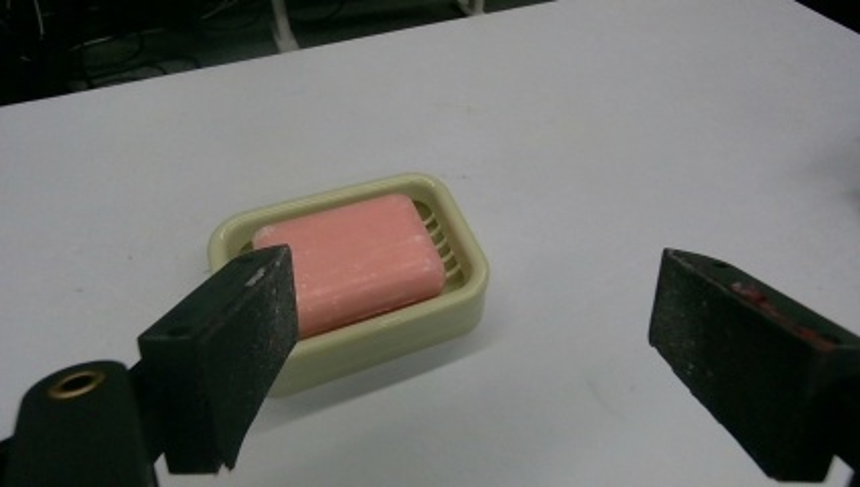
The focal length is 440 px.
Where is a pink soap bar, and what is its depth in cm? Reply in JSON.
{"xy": [368, 268], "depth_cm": 18.7}
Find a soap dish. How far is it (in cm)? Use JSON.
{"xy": [345, 350], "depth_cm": 18.7}
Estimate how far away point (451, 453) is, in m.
0.187
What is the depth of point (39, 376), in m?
0.195
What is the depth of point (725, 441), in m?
0.197
